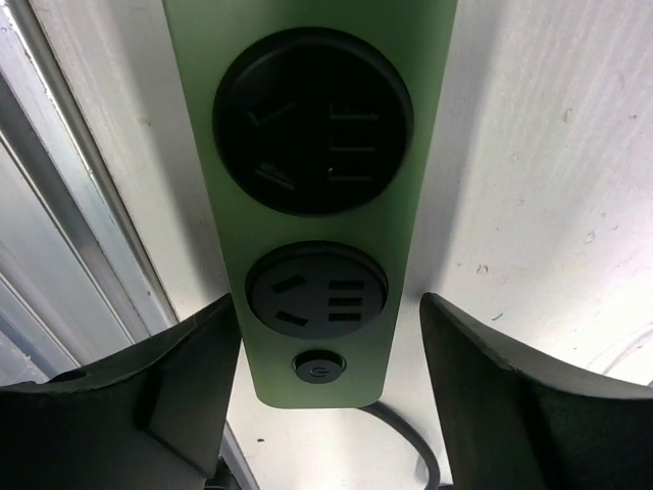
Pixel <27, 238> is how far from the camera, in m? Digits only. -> 0.121
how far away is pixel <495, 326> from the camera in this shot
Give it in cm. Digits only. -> 16.3
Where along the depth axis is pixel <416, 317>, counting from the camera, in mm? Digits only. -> 158
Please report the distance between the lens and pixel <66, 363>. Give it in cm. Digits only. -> 16.7
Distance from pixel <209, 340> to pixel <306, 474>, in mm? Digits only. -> 216
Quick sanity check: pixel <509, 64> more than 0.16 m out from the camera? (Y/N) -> N
